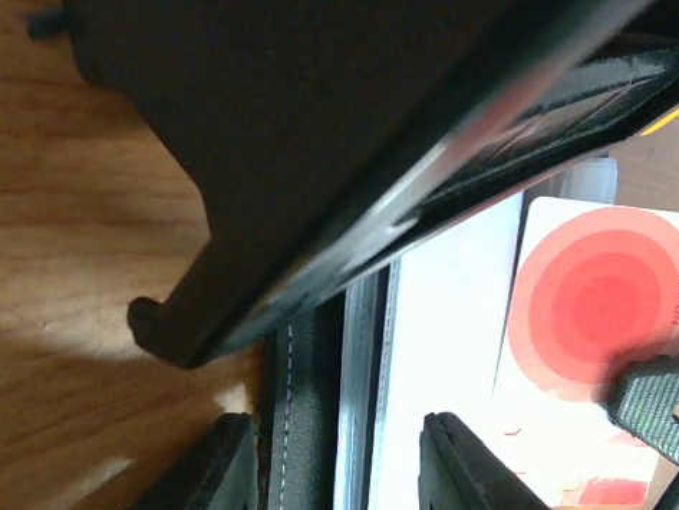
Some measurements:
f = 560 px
Query: Let me know the depth of pixel x=547, y=124.
A: 7.7 cm
B: 23.0 cm
C: 13.3 cm
Result: A
Query: Need depth of pixel x=99, y=252 from the camera.
A: 12.9 cm
B: 7.5 cm
Result: B
Query: Depth estimate for pixel x=445, y=453, please.
A: 7.9 cm
B: 3.7 cm
C: 5.4 cm
D: 11.6 cm
Result: A
Query: How far is pixel x=445, y=283 from me, looking through this camera?
A: 12.4 cm
B: 6.6 cm
Result: A
Query: How far from the camera would you say pixel x=396, y=431 is?
A: 43.2 cm
B: 12.1 cm
C: 6.4 cm
D: 22.8 cm
Result: B
Query: What's the spatial distance between pixel x=445, y=453 and pixel x=396, y=431?
A: 9.3 cm
B: 45.0 cm
C: 20.5 cm
D: 4.2 cm
Result: D
